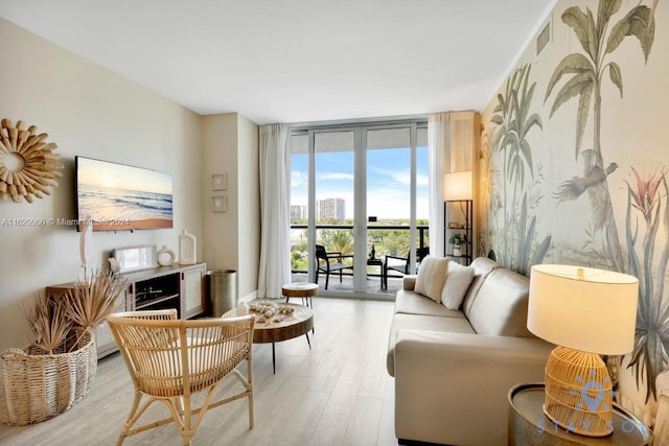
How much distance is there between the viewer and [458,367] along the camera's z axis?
1648 millimetres

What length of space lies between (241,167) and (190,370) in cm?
333

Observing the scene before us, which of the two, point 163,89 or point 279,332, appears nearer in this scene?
point 279,332

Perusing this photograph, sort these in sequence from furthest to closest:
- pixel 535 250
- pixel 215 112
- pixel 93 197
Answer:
pixel 215 112 > pixel 93 197 > pixel 535 250

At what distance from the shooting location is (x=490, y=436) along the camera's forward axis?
1.64 m

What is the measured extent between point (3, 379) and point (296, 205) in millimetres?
3724

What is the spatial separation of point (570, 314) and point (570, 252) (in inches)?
36.6

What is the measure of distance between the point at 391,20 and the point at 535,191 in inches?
64.1

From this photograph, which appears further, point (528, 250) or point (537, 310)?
point (528, 250)

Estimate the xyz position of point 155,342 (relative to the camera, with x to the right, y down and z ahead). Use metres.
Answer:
(-0.82, 0.55, 1.51)

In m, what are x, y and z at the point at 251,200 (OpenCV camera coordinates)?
(-1.21, -0.34, 4.82)

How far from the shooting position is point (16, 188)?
234 centimetres

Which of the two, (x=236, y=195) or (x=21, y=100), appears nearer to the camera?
(x=21, y=100)

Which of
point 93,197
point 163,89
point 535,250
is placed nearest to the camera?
point 535,250

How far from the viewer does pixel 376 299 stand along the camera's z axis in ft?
15.9

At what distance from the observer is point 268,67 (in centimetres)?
306

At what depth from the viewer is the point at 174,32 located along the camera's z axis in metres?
2.48

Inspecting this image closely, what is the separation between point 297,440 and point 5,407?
5.59 feet

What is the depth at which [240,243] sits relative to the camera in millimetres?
4512

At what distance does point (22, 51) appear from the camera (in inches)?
96.1

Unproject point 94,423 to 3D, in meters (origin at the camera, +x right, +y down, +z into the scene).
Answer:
(-1.42, 1.18, 1.95)

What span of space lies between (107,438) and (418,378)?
5.68ft

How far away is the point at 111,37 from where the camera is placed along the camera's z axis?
101 inches
